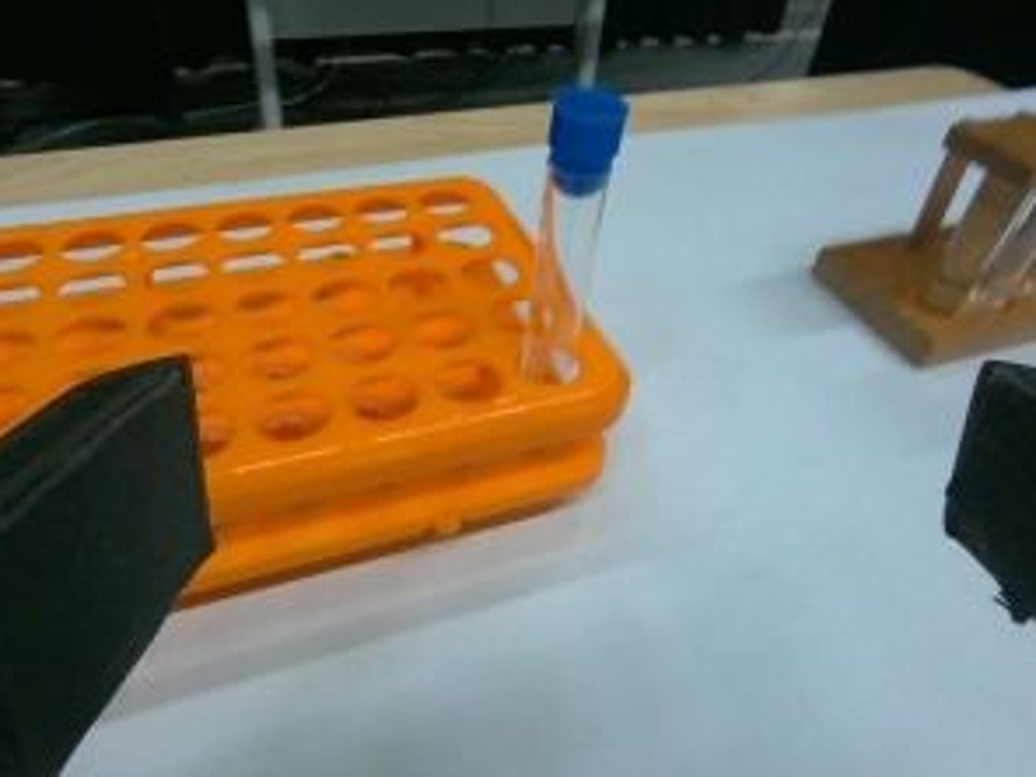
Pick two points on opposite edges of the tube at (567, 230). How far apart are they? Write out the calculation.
Real size ≈ 7.4 cm
Edges: (539, 379), (594, 90)
Size in pixels = √((594 - 539)² + (379 - 90)²) = 294 px
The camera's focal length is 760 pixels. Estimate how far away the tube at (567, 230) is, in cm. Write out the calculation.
Depth = focal length × real size / size in pixels = 760 × 7.4 / 294 = 19.1 cm
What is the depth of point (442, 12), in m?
1.71
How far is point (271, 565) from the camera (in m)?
0.19
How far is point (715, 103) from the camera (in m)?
0.54
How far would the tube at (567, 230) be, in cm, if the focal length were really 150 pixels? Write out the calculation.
Depth = focal length × real size / size in pixels = 150 × 7.4 / 294 = 3.8 cm
